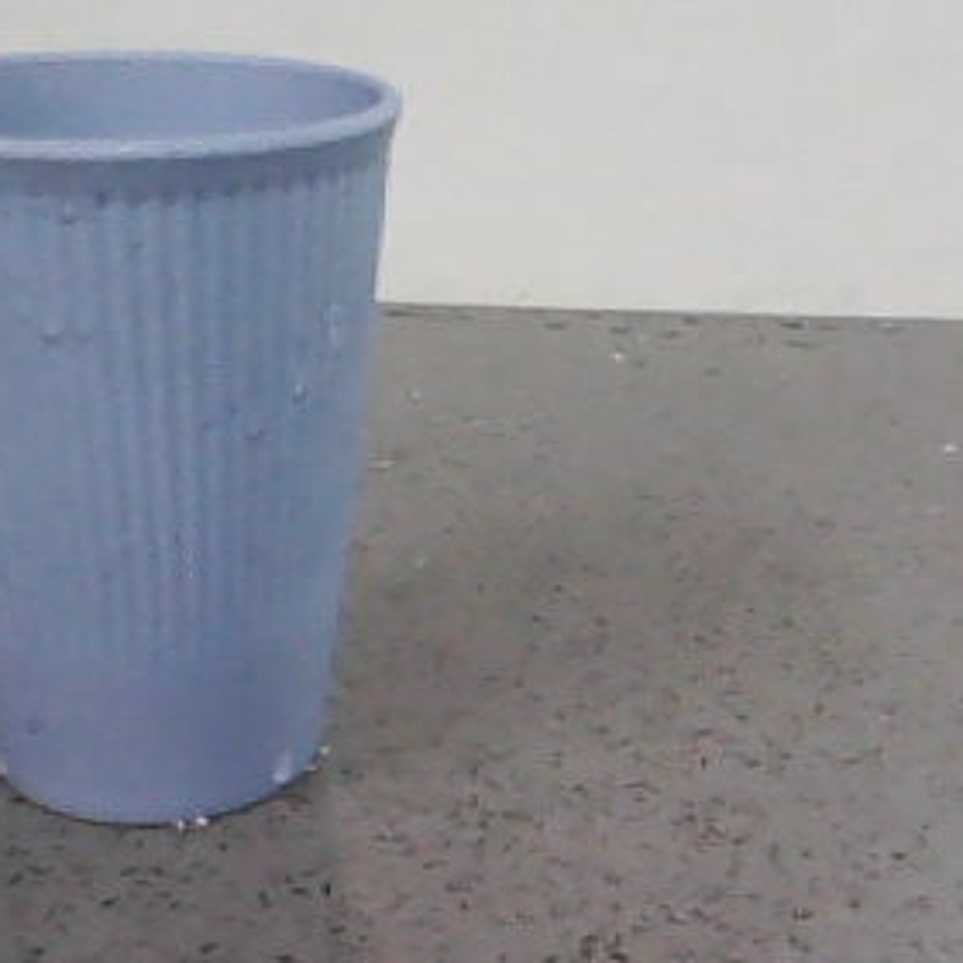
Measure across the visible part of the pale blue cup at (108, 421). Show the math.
Physical size: about 12.7 cm
Opposite edges: (108, 56), (108, 823)
Apparent size = 823 - 56 = 767 px
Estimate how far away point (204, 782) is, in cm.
26.9
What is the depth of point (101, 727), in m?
0.260
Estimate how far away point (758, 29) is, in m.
0.502
